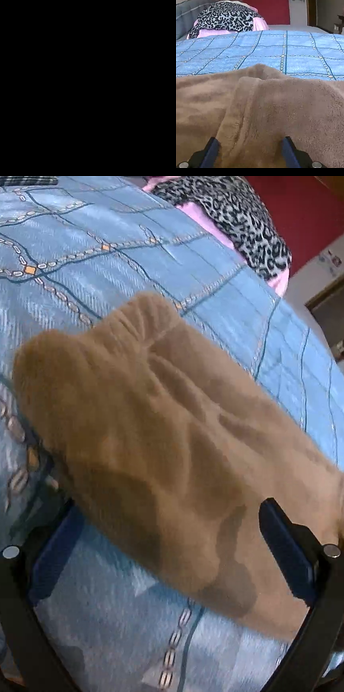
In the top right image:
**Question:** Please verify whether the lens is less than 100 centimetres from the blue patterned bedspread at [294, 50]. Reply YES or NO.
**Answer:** YES

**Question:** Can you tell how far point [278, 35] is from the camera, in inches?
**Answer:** 25.4 inches.

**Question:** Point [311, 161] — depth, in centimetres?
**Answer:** It's 7.1 centimetres away.

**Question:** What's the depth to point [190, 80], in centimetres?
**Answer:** Estimated at 26.6 centimetres.

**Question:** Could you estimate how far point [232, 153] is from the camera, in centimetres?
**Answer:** Depth: 10.0 centimetres.

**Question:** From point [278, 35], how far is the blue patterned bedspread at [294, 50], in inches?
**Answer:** Somewhere around 7.9 inches.

